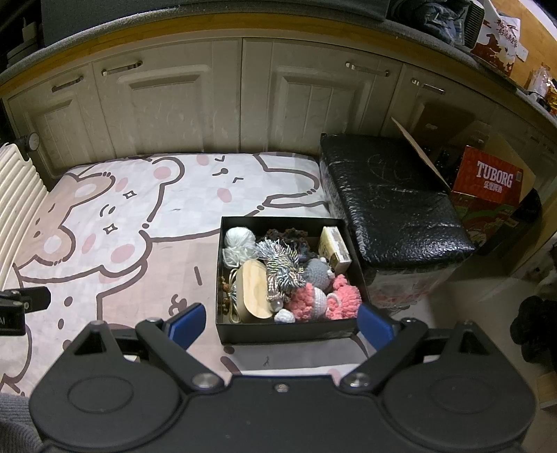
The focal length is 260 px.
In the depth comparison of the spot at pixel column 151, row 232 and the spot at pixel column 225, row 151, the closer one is the spot at pixel column 151, row 232.
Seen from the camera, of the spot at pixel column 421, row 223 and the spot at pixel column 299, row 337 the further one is the spot at pixel column 421, row 223.
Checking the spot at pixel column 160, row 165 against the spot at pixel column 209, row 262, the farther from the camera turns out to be the spot at pixel column 160, row 165.
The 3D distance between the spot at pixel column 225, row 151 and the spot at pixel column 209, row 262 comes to 334 millimeters.
